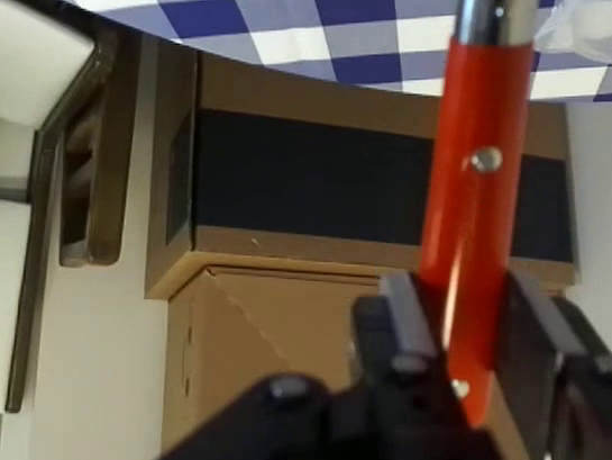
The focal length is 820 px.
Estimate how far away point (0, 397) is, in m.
1.143
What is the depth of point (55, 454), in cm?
112.9
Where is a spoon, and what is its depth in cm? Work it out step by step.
Position in the image: (481, 133)
Edges: (438, 118), (524, 130)
Apparent span = √((524 - 438)² + (130 - 118)²) = 87 px
Physical span ≈ 1.5 cm
Distance = focal length · physical span / apparent span = 820 · 1.5 / 87 = 14.1 cm
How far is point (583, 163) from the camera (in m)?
1.134
